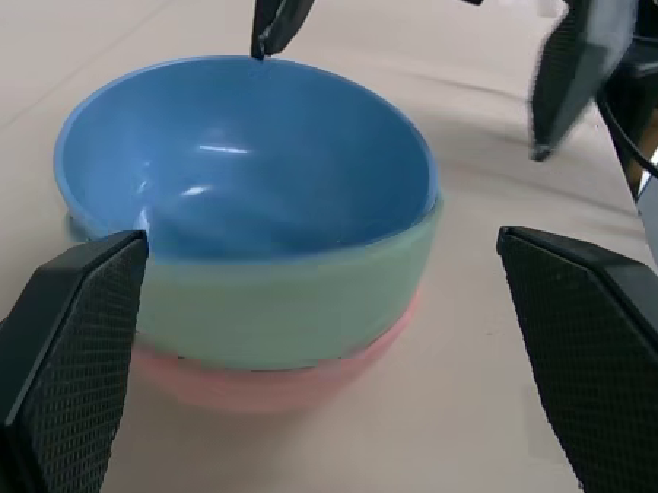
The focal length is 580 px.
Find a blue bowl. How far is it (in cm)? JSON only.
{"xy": [250, 228], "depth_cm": 26.7}
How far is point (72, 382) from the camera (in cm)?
6.8
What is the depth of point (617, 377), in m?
0.07
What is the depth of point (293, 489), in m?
0.21
